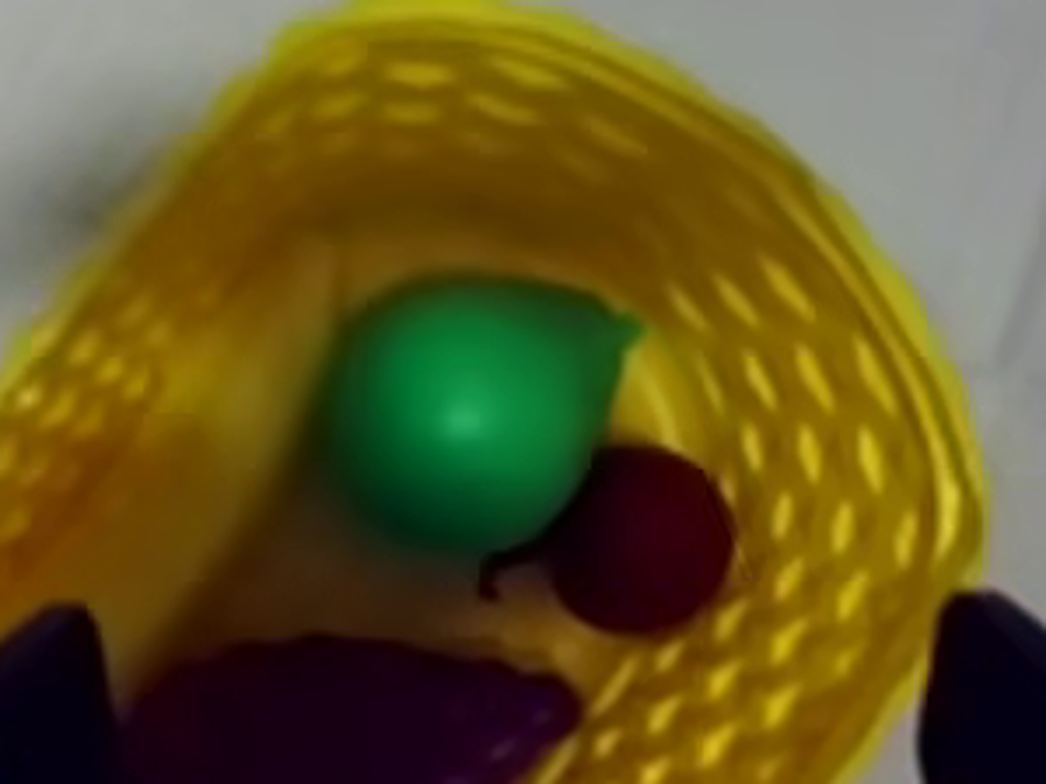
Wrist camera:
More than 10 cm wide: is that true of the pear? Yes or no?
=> No
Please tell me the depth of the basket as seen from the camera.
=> 23.4 cm
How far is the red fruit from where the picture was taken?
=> 31.1 cm
